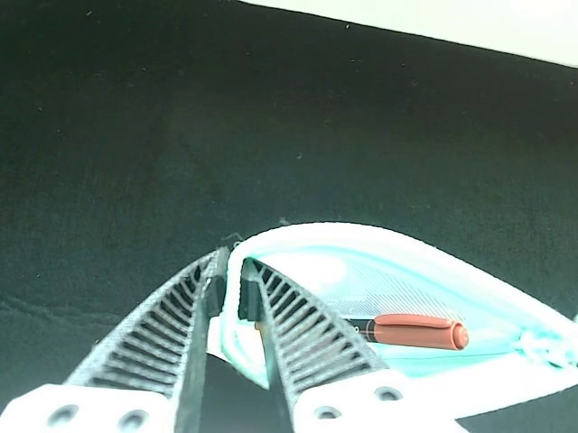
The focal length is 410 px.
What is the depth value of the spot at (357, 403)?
I'd say 74 millimetres.
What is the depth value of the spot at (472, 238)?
I'd say 257 millimetres.
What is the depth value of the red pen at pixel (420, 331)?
I'd say 151 millimetres.
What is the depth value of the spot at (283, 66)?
I'd say 279 millimetres.
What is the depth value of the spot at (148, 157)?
I'd say 280 millimetres.
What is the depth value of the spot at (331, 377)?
I'd say 83 millimetres.
